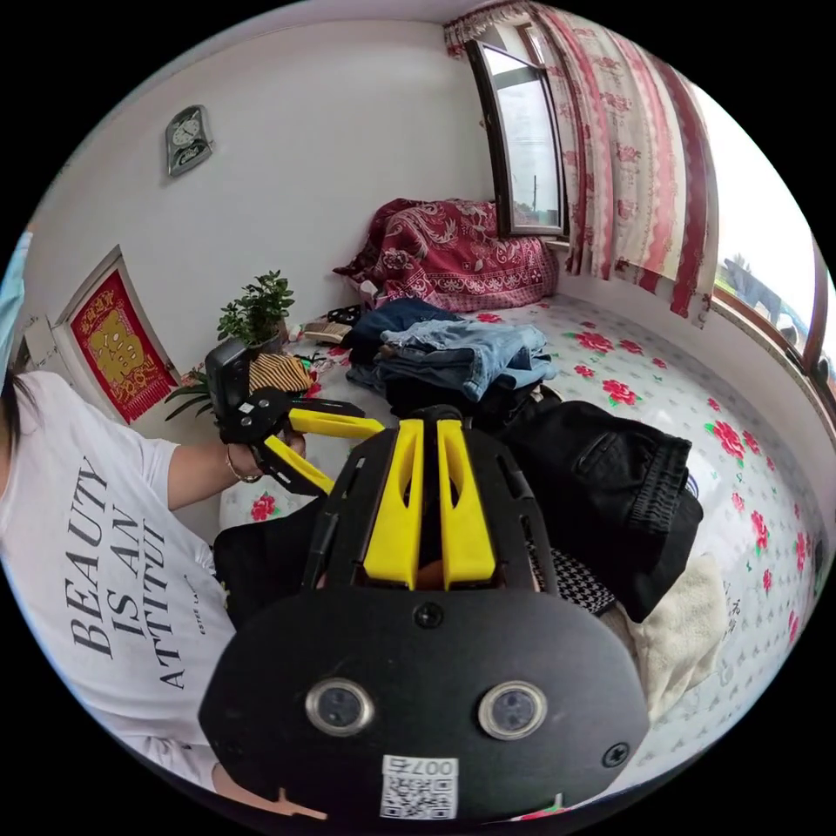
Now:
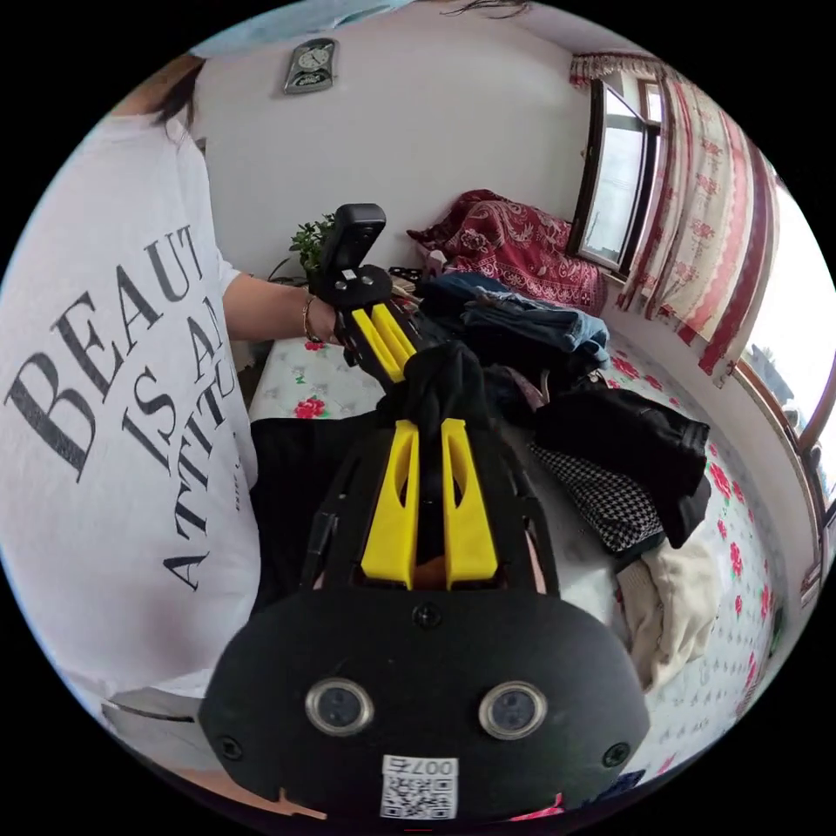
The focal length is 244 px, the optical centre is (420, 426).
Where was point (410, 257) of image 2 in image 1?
[346, 294]
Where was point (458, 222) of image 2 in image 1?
[380, 243]
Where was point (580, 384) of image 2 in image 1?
[518, 415]
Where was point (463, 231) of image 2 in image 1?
[384, 253]
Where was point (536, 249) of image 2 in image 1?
[466, 244]
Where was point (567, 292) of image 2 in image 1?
[513, 276]
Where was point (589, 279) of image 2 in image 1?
[533, 255]
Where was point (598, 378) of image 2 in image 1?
[543, 393]
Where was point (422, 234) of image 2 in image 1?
[349, 268]
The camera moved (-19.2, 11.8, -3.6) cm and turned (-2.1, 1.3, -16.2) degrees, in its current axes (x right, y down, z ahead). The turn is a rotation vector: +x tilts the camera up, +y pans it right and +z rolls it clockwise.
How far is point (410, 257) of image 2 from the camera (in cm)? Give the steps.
In image 1: (346, 294)
Lens distortion: too large to triangulate
Depth by eye ≈ 142.0 cm
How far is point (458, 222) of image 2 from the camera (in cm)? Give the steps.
In image 1: (380, 243)
Lens distortion: too large to triangulate
Depth by eye ≈ 121.6 cm
